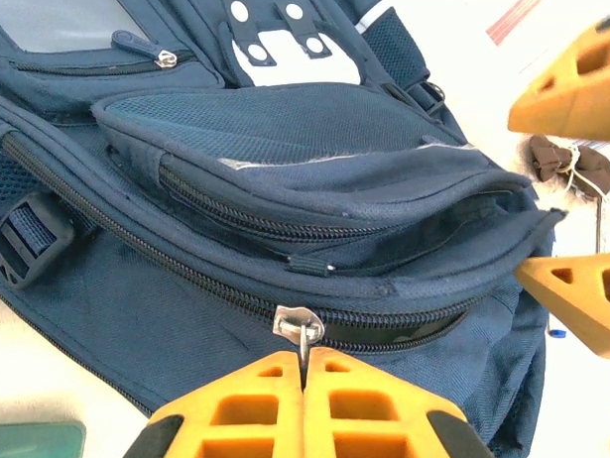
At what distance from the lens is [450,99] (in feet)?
1.524

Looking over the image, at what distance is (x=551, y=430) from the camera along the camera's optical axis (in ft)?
1.111

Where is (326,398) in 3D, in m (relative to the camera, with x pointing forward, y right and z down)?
(0.069, 0.004, 0.030)

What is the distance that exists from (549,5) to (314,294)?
65.6 cm

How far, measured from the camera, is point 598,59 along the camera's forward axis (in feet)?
0.392

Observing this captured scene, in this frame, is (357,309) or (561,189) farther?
(561,189)

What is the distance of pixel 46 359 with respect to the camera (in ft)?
0.728

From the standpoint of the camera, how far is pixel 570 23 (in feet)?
1.767

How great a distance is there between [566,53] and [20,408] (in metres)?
0.298

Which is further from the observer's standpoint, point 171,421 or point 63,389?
point 63,389

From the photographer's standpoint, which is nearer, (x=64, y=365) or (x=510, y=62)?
(x=64, y=365)

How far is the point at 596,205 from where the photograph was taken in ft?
1.628

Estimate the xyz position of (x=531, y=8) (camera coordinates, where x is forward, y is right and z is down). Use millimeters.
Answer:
(568, 331, -323)

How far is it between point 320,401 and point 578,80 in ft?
0.426

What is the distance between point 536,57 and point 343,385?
68.0 centimetres

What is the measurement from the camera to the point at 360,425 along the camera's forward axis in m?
0.060

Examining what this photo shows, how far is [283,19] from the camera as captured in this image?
0.972 feet

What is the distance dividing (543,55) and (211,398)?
693 millimetres

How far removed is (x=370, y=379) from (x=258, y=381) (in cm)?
2.2

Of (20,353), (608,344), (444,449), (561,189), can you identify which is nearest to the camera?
(444,449)

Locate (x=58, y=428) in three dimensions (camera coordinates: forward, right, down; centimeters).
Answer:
(20.1, -13.0, 10.5)

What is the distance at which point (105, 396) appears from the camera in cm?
22.7

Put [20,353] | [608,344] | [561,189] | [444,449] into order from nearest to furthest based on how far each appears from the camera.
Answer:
1. [444,449]
2. [608,344]
3. [20,353]
4. [561,189]
